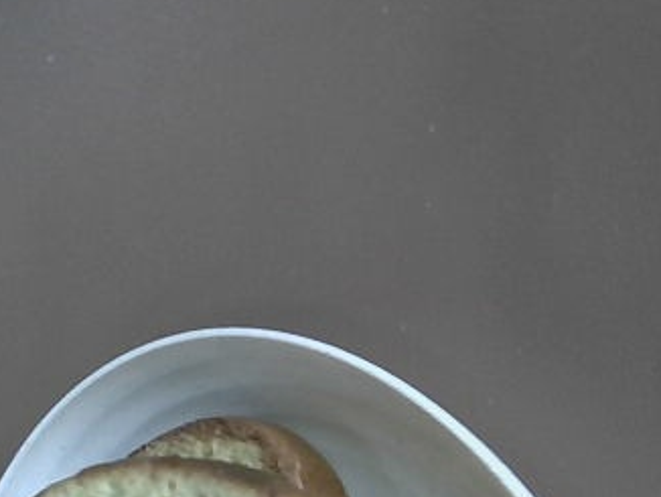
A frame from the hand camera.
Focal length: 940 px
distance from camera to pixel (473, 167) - 8 in
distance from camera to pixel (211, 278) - 10 in
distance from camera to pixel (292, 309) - 9 in
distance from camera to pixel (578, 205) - 8 in
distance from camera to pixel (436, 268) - 8 in
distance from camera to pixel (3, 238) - 12 in
